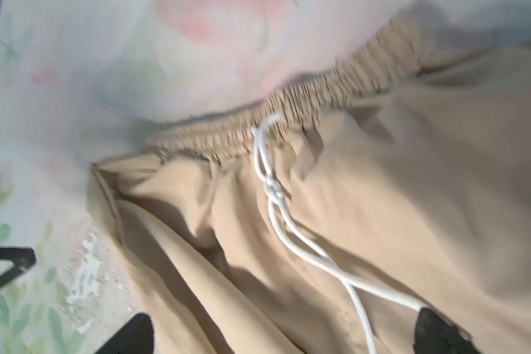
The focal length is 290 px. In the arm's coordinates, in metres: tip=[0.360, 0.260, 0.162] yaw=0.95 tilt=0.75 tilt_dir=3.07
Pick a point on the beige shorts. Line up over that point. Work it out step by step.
Beige shorts: pixel (480, 178)
Spot straight below the gripper: (347, 264)
Offset right in the picture ≈ 0.076 m
Offset up in the picture ≈ 0.050 m
Picture right, in the arm's axes = (cos(yaw), sin(yaw)) = (cos(0.95), sin(0.95)) = (0.582, 0.813)
Picture up, in the arm's axes = (-sin(yaw), cos(yaw)) = (-0.813, 0.582)
Move = offset right * picture right + offset up * picture up = 0.076 * (0.582, 0.813) + 0.050 * (-0.813, 0.582) = (0.004, 0.091) m
New position = tip + move = (0.360, 0.260) + (0.004, 0.091) = (0.364, 0.351) m
Distance to move = sqrt(0.004^2 + 0.091^2) = 0.091 m
Already lined up (within 0.02 m)? 0.091 >= 0.02, so no
